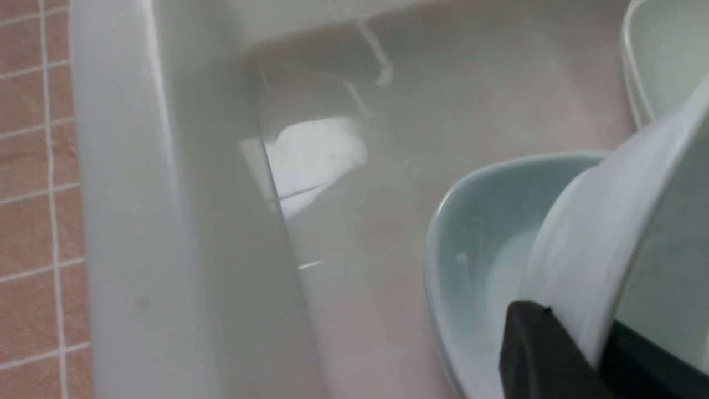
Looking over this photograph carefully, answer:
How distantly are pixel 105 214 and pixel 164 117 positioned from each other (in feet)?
0.111

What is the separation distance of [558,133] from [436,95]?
0.076m

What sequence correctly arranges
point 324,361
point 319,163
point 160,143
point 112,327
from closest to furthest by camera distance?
point 112,327 → point 160,143 → point 324,361 → point 319,163

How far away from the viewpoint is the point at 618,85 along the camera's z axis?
311 millimetres

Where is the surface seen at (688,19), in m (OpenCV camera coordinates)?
(0.188, -0.110, 0.292)

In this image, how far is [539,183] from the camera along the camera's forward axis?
0.226m

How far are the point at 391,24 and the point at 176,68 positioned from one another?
0.199 metres

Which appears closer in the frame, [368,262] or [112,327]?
[112,327]

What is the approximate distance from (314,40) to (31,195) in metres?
0.196

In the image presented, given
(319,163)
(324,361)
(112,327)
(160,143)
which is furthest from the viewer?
(319,163)

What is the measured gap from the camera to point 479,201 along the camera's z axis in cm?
22.1

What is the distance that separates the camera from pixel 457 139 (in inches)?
11.80

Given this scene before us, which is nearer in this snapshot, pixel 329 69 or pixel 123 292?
pixel 123 292

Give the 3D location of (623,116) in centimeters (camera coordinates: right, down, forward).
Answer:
(15.5, -5.5, 30.2)

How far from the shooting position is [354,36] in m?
0.333

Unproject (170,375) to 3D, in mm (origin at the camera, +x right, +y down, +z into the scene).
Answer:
(-47, 40, 121)

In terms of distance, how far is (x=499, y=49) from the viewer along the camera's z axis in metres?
0.326

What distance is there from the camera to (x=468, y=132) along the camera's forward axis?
0.301 metres

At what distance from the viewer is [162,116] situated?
5.91 inches

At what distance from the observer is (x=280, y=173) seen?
0.295 metres

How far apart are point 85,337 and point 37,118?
0.147m

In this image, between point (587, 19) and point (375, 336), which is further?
point (587, 19)

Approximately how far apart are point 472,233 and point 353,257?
0.076 m
